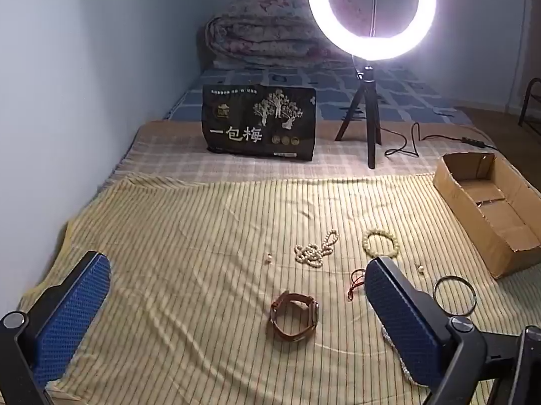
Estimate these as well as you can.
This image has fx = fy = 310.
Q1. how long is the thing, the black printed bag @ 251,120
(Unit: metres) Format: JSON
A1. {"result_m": 0.236}

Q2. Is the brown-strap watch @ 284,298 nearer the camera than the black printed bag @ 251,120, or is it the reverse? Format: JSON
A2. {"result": "brown-strap watch"}

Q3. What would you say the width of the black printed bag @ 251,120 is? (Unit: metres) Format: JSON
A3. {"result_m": 0.144}

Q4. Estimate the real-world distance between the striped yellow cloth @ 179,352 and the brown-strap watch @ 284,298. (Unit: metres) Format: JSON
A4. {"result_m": 0.140}

